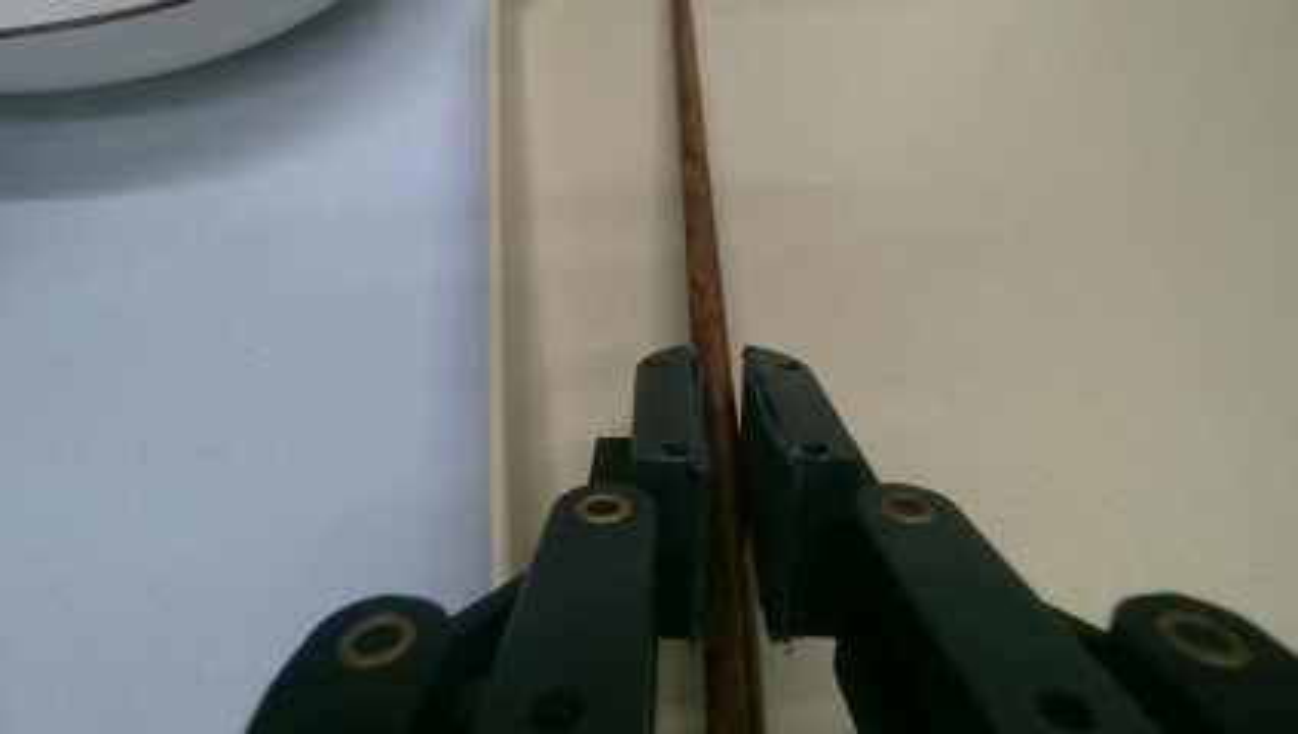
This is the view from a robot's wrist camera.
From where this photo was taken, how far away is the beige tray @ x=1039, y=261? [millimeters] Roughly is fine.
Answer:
Approx. 139 mm.
